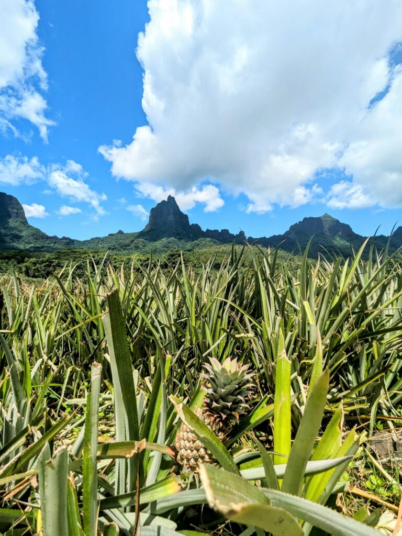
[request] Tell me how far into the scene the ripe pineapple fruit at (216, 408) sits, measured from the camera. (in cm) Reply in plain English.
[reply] Relative to the camera, the ripe pineapple fruit at (216, 408) sits at a depth of 68.8 centimeters.
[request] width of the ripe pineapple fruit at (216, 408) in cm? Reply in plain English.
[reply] The width across the ripe pineapple fruit at (216, 408) works out to 8.9 centimeters.
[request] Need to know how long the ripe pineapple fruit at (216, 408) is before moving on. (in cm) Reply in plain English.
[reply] At full length, the ripe pineapple fruit at (216, 408) measures close to 26.6 centimeters.
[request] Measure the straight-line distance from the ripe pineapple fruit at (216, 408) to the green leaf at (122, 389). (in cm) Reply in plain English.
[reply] Measured point to point, the ripe pineapple fruit at (216, 408) and the green leaf at (122, 389) are 24.5 centimeters apart.
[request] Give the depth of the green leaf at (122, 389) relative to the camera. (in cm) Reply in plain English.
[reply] The green leaf at (122, 389) is at a depth of 55.5 centimeters.
